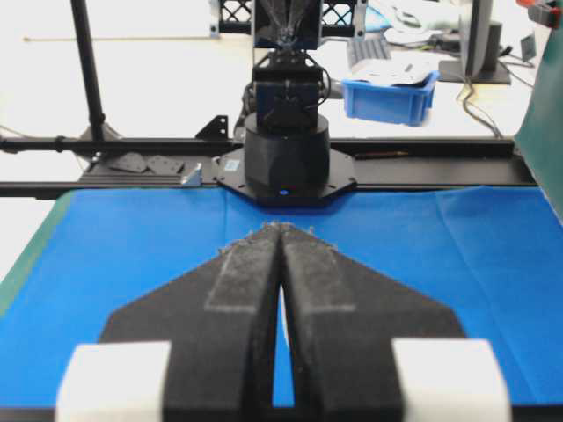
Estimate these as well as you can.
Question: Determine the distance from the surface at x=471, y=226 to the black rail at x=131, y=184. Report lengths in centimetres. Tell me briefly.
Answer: About 46.7 centimeters apart.

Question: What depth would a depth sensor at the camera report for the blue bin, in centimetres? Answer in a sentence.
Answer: The camera is 107.7 centimeters from the blue bin.

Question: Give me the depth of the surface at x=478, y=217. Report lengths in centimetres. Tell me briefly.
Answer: Approximately 73.3 centimeters.

